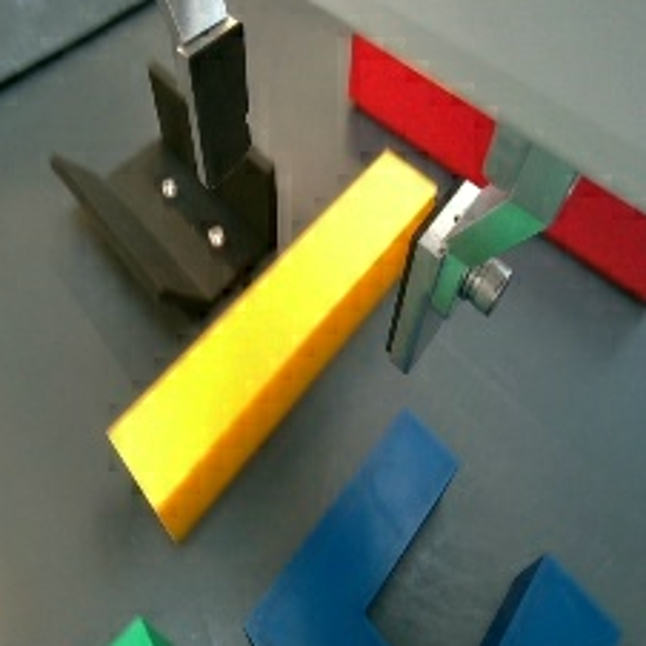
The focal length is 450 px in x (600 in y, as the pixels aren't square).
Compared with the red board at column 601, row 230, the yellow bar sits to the left in the photo.
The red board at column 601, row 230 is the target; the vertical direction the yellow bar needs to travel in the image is up.
